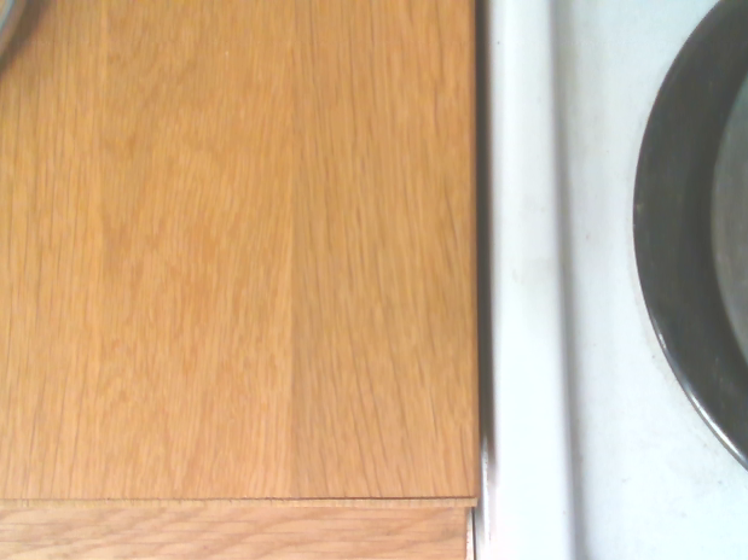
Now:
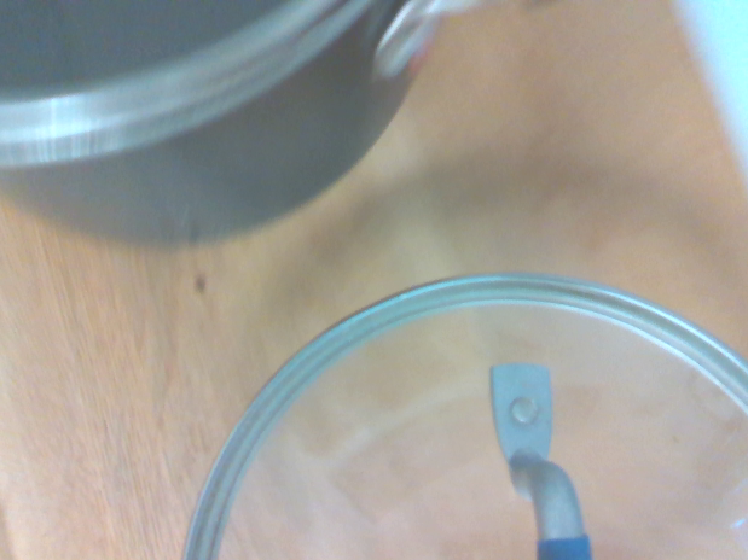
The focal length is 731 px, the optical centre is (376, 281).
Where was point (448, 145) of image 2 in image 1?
out of view
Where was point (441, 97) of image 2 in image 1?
out of view
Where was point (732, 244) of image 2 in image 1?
out of view
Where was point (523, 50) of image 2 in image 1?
out of view
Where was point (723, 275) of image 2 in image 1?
out of view
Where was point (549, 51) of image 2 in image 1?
out of view
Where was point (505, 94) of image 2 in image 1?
out of view
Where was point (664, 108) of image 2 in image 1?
out of view
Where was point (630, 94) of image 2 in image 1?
out of view
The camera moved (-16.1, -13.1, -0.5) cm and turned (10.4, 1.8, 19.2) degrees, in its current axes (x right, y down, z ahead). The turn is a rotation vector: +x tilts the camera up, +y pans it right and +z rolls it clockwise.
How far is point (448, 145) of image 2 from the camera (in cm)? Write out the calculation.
In image 1: out of view, so can't triangulate
Depth by eye ≈ 26.0 cm
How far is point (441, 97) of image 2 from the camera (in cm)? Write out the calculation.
In image 1: out of view, so can't triangulate
Depth by eye ≈ 26.2 cm
